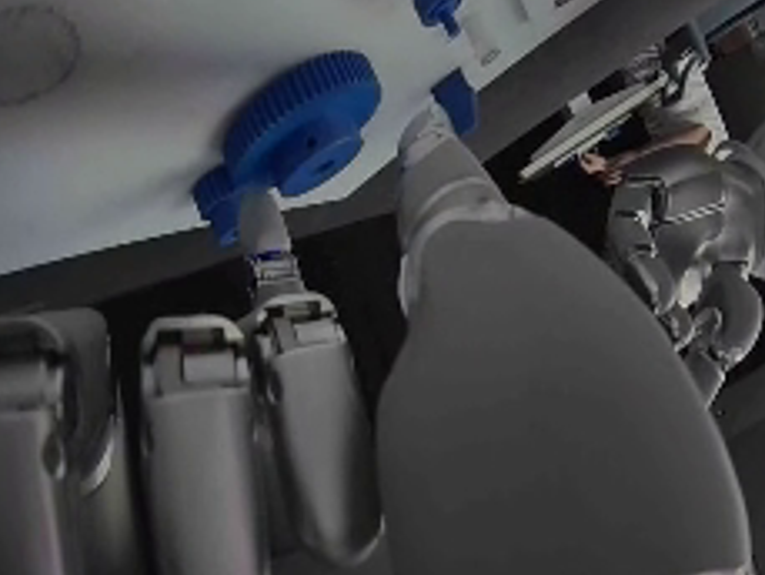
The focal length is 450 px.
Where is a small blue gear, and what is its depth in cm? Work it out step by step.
Location: (298, 132)
Edge pixels: (233, 175), (374, 81)
Size in pixels = sqrt((374 - 233)^2 + (175 - 81)^2) = 169 px
Real size ≈ 5.3 cm
Distance = focal length * real size / size in pixels = 450 * 5.3 / 169 = 14.1 cm
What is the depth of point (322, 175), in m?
0.167
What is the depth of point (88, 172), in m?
0.108
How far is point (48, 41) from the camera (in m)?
0.065
